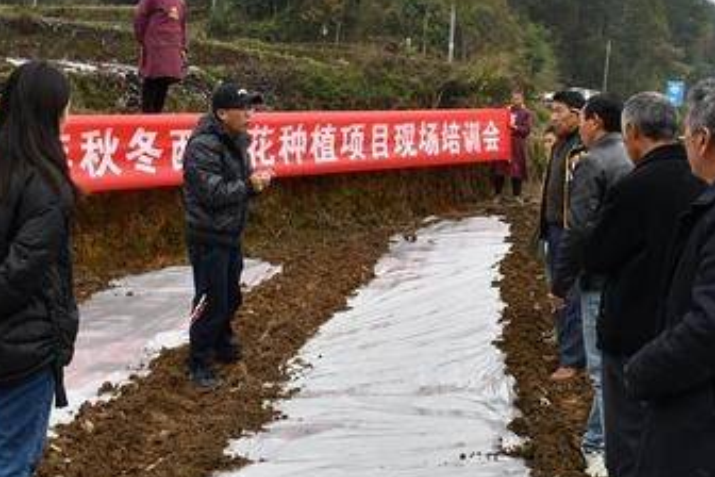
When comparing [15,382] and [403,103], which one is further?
[403,103]

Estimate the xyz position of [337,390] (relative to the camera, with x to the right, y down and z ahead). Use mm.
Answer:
(-108, 824, 5146)

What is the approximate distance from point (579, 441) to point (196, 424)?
1842 millimetres

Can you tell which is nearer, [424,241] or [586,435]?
[586,435]

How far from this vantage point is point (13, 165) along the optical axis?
107 inches

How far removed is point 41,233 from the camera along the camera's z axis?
8.99 feet

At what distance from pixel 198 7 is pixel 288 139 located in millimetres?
29340

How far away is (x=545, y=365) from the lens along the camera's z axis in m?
5.49

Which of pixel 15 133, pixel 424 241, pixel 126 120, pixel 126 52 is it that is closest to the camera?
pixel 15 133

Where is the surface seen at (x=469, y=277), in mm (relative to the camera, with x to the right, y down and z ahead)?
(945, 327, 7858)

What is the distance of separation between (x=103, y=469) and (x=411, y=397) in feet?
5.44

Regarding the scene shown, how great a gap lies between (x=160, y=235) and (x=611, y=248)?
6330 millimetres

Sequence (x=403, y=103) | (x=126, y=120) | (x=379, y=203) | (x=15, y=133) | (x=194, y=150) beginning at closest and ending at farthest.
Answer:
(x=15, y=133), (x=194, y=150), (x=126, y=120), (x=379, y=203), (x=403, y=103)

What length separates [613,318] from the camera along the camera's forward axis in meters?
3.12

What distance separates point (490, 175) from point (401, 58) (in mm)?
7366

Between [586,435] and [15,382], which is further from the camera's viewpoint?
[586,435]

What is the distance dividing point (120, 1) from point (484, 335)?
131 ft

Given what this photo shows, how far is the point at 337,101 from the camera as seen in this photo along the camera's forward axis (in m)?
17.0

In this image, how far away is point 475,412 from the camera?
472 cm

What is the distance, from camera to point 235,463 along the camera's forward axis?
13.7 ft

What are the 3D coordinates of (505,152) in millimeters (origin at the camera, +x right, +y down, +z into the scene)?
(2193, -1279, 13653)

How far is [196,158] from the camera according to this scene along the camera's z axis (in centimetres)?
508

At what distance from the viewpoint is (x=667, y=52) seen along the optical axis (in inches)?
2705
